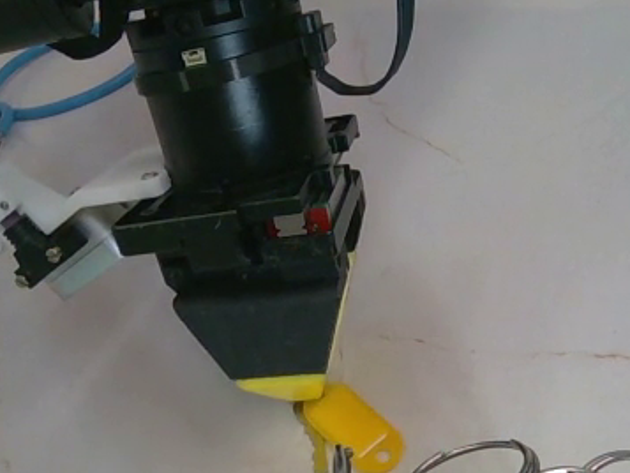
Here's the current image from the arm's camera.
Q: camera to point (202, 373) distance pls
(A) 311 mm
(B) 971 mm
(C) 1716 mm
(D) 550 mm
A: (A) 311 mm
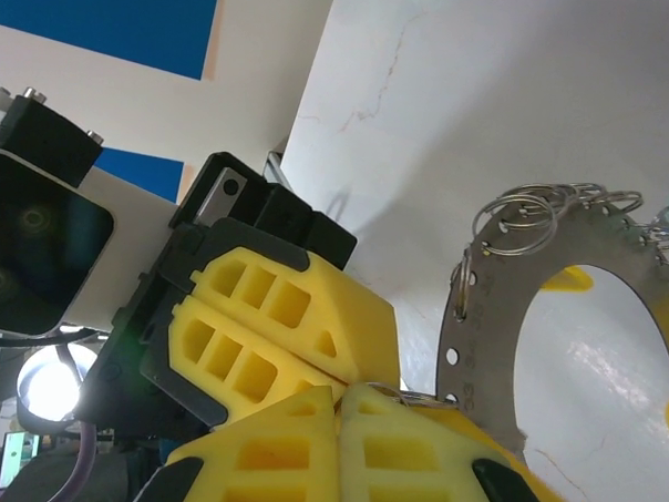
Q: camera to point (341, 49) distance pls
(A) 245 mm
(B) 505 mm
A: (B) 505 mm
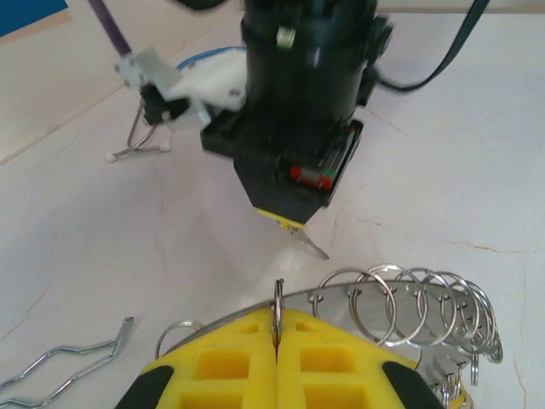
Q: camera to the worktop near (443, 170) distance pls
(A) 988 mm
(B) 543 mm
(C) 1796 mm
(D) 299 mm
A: (D) 299 mm
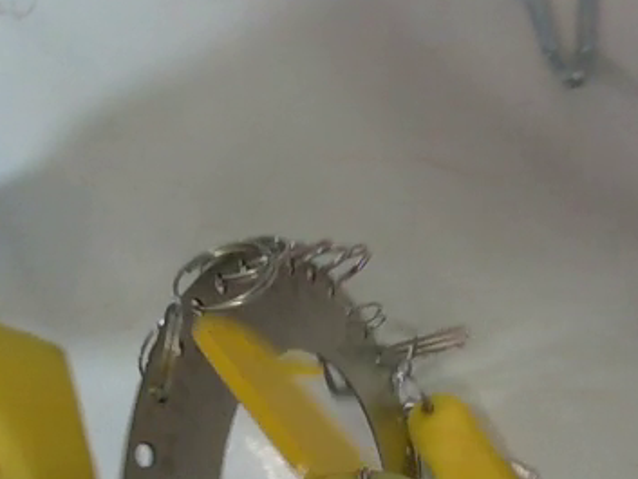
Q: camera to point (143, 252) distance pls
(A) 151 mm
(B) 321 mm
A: (B) 321 mm
